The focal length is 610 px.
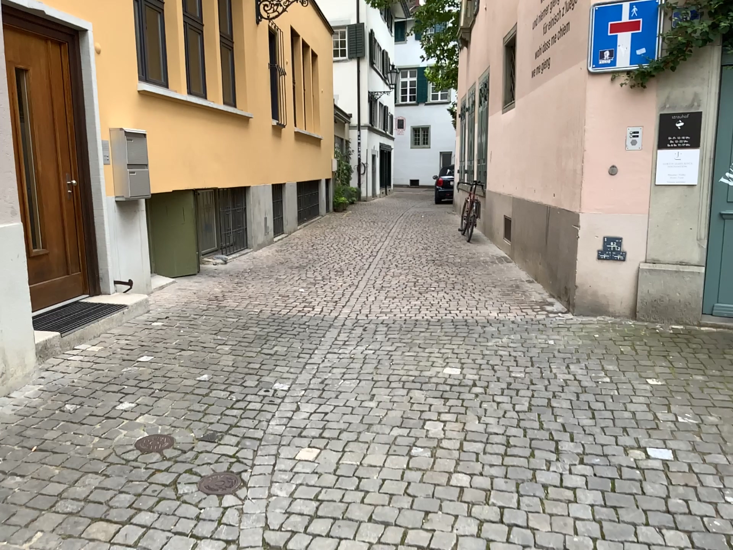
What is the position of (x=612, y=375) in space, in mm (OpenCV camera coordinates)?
(1626, 644, 3930)

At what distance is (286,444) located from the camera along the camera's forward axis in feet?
10.2

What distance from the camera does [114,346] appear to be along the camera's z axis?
178 inches

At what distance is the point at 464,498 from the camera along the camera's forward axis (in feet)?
8.50

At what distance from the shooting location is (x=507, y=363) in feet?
13.9

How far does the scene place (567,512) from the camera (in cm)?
247

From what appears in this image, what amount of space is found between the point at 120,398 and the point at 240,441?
939 mm

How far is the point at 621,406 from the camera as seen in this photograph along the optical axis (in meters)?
3.44

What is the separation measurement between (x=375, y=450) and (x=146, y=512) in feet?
3.61

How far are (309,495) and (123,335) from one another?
109 inches

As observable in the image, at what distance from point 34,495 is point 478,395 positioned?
238 cm

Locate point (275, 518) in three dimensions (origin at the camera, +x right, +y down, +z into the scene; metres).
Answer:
(-0.35, 0.99, 2.48)

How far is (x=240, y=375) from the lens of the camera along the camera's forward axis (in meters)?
4.10

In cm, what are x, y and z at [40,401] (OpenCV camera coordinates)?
(-184, 72, 350)

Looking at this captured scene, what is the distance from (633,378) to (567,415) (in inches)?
31.1

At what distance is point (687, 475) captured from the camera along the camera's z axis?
2725 mm

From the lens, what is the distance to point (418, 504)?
8.37 feet
